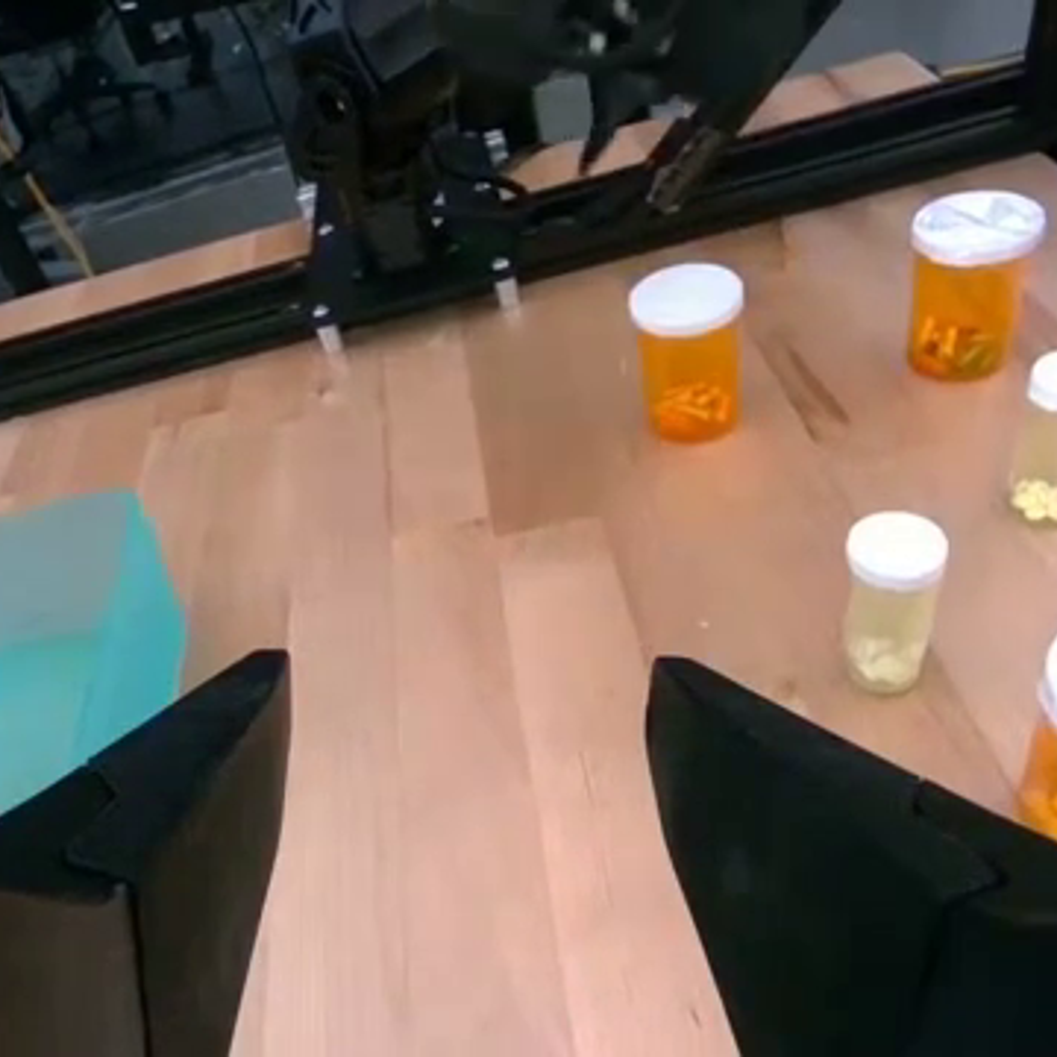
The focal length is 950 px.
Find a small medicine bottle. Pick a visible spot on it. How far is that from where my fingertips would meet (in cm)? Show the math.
Where the fingertips would meet: pixel (476, 704), depth ≈ 11.0 cm
Small medicine bottle: pixel (982, 224), depth ≈ 37.1 cm
Ahead = object depth - fingertip depth = 37.1 - 11.0 = 26.1 cm
Right of the fingertips ≈ 22.4 cm
Down from the fingertips ≈ -14.3 cm
Straight-line distance = √(ahead² + right² + down²) = √(26.1² + 22.4² + (-14.3)²) = 37.2 cm
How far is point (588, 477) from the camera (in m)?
0.43
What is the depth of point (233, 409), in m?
0.55
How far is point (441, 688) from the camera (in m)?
0.37
